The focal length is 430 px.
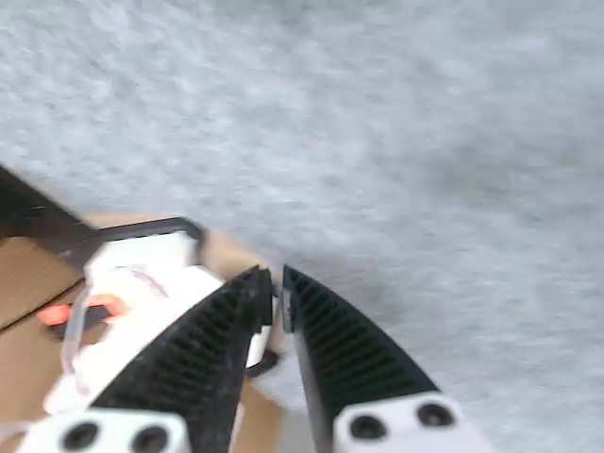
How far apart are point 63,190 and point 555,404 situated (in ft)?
0.94

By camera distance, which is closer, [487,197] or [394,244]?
[487,197]

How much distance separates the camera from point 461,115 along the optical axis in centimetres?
14.8

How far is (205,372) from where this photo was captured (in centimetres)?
9.0

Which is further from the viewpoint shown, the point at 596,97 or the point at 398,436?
the point at 596,97

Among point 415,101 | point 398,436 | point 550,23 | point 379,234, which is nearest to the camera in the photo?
point 398,436

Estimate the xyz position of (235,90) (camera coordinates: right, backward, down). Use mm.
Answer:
(-23, -160, -49)

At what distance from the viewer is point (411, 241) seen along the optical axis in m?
0.19

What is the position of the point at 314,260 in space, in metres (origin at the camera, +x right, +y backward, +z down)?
(0.009, -0.208, 0.019)

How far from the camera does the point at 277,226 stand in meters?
0.20

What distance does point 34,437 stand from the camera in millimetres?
70

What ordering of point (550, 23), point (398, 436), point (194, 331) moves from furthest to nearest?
point (550, 23), point (194, 331), point (398, 436)

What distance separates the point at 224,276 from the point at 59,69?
0.12 metres

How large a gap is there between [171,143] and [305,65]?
0.225 ft

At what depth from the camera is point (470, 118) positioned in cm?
14.8

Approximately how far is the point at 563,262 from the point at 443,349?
80 mm

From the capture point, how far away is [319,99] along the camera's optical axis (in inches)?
6.11

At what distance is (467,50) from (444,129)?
2.8cm

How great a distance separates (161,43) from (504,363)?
223mm

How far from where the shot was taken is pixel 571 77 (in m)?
0.13

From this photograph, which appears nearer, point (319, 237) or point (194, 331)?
point (194, 331)

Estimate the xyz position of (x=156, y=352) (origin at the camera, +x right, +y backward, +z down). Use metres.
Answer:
(-0.030, -0.093, 0.028)

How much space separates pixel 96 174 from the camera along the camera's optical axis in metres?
0.20
